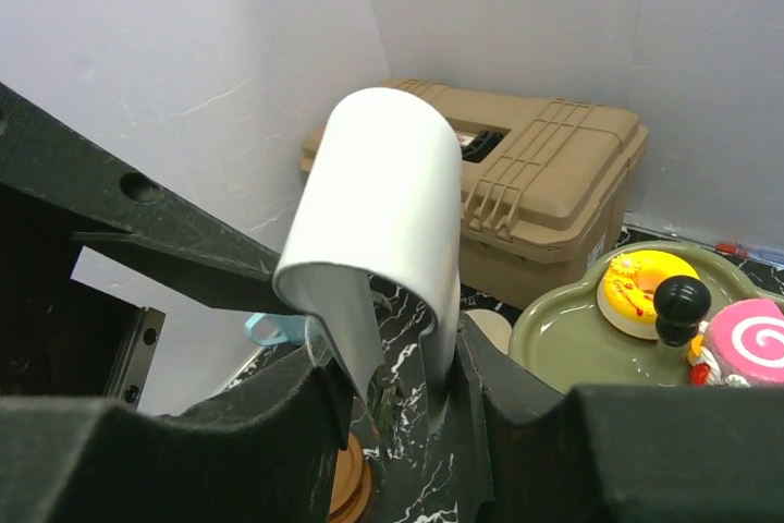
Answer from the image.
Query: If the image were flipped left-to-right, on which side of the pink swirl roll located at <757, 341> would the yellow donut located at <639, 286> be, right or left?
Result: Right.
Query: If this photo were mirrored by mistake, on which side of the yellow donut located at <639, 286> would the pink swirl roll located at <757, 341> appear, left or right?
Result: Left.
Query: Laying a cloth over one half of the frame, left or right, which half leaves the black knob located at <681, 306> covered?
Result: Right.
